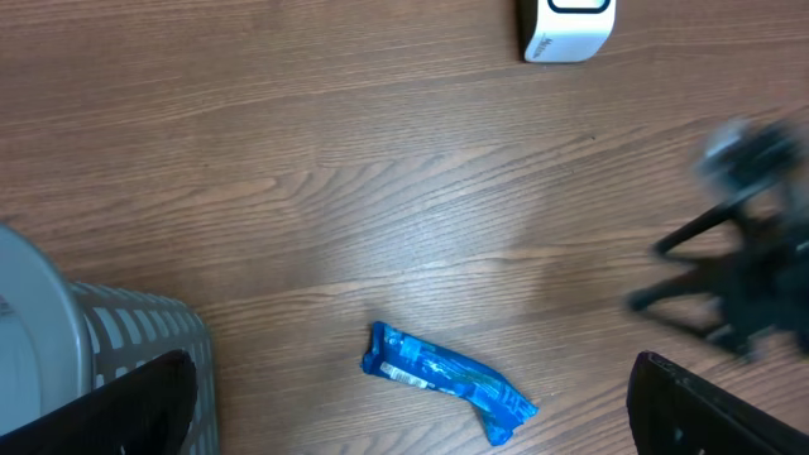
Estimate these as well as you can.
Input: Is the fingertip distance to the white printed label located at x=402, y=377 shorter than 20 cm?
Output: nope
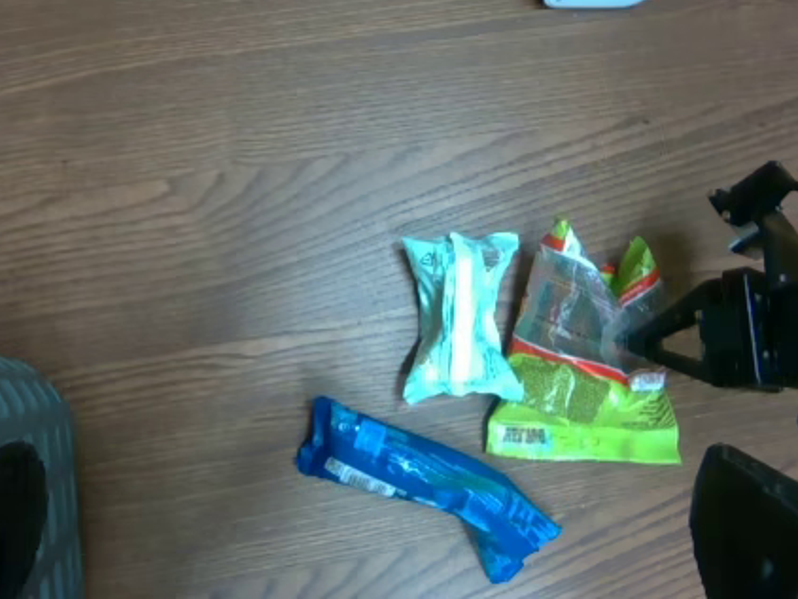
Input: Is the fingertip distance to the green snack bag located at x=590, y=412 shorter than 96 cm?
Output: yep
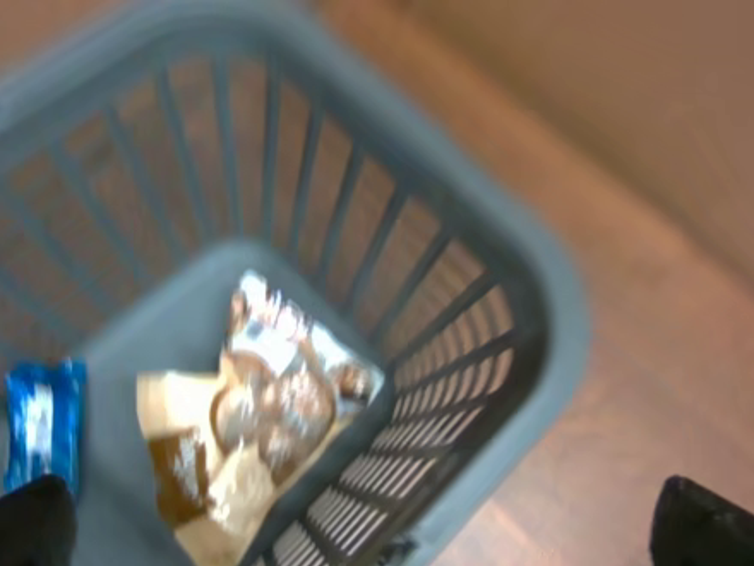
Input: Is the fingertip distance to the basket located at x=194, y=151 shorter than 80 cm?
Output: yep
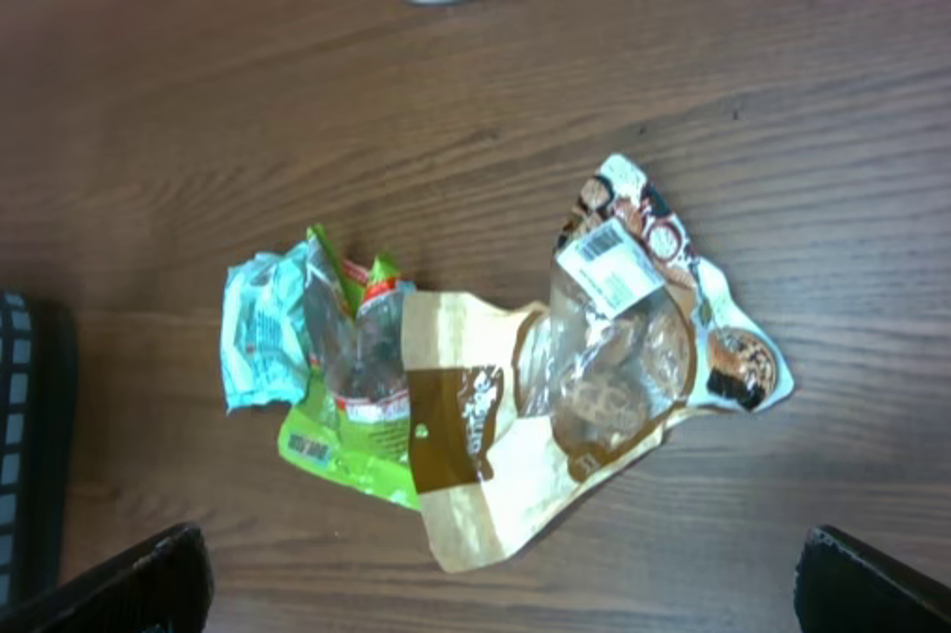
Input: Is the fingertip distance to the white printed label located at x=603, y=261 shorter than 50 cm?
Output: yep
